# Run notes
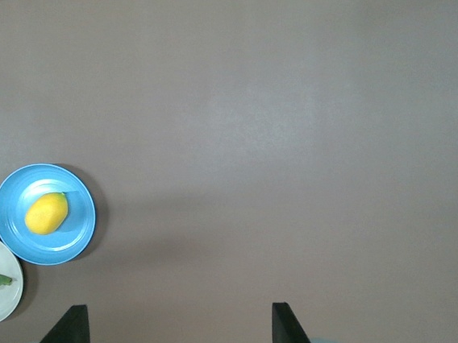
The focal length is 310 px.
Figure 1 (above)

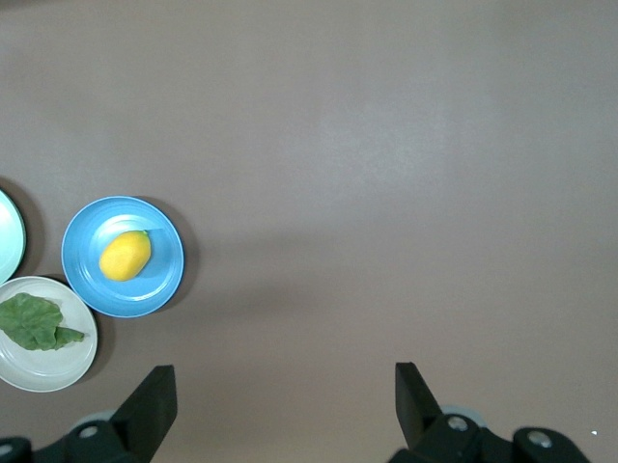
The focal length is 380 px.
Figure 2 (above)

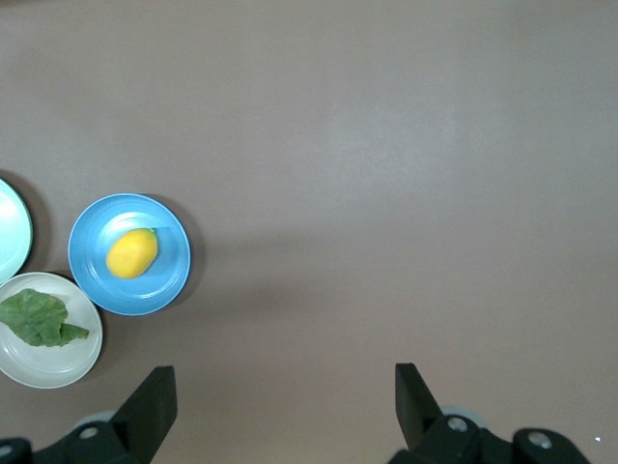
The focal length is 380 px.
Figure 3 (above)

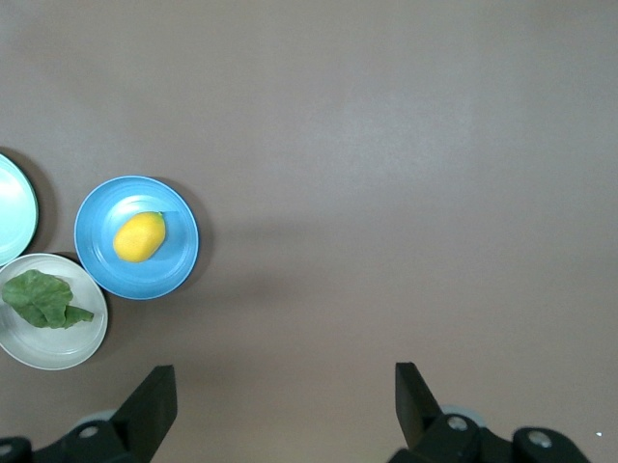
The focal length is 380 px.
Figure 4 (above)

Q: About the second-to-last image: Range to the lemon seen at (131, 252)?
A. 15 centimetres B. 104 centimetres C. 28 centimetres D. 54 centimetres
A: D
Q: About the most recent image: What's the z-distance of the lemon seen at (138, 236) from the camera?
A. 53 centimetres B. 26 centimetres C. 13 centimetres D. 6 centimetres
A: A
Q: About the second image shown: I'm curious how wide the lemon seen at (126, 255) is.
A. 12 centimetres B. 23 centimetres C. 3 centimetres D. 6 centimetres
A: D
